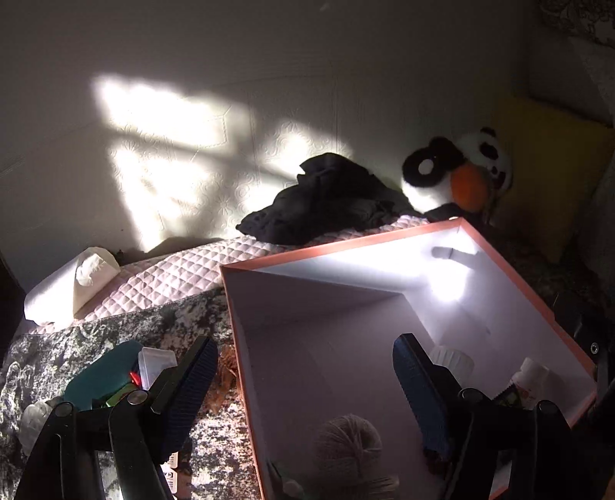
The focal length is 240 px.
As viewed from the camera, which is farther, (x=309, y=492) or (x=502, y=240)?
(x=502, y=240)

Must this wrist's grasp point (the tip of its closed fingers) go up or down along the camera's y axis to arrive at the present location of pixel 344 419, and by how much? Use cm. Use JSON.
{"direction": "down", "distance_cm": 13.9}

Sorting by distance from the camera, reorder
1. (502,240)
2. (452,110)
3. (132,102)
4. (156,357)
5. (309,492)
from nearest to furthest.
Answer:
(309,492) → (156,357) → (132,102) → (502,240) → (452,110)

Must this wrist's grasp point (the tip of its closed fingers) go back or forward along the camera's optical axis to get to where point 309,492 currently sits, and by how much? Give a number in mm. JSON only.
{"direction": "forward", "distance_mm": 72}

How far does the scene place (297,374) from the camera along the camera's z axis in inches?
12.43

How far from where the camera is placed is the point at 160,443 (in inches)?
2.30

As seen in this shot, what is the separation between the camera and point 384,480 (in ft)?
0.670

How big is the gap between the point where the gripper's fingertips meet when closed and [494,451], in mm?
99

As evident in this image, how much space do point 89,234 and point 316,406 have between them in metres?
0.633

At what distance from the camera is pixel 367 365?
0.319 metres

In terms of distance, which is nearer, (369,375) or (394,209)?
(369,375)

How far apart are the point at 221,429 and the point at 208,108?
535mm

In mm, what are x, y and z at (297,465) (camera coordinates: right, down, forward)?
(-9, 214, 227)

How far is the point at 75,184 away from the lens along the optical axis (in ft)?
1.467

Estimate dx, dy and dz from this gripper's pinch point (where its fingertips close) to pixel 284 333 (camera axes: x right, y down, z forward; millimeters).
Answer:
(-30, 66, 229)

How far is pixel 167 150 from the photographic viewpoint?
484 millimetres

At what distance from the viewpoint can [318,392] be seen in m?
0.295

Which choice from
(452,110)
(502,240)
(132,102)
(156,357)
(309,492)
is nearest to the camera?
(309,492)

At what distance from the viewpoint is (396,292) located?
1.301 ft

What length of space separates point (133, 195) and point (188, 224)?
0.481ft

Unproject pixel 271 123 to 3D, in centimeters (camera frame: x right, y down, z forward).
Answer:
(-7.2, -27.2, 51.4)

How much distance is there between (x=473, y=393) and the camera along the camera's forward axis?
67 millimetres

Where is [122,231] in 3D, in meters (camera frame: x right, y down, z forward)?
(-0.435, -0.062, 0.549)

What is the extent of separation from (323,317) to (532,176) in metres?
0.589

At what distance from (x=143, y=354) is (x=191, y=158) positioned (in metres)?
0.394

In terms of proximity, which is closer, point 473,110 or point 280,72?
point 280,72

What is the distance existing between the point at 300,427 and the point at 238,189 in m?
0.480
